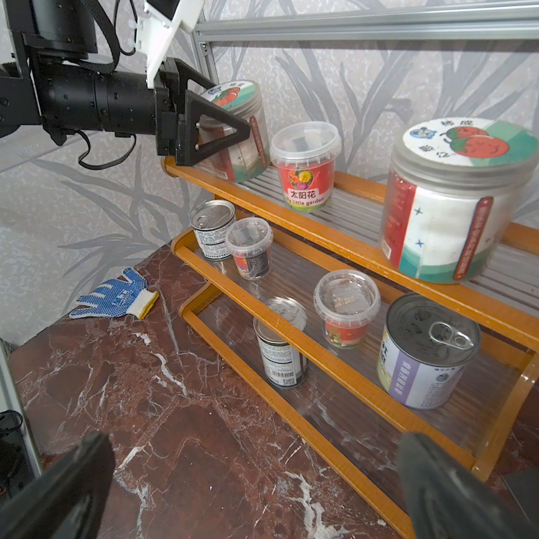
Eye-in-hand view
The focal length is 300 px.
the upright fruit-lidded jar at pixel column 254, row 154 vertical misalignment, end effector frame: Up by 4 centimetres.
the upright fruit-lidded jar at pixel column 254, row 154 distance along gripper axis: 33 centimetres.
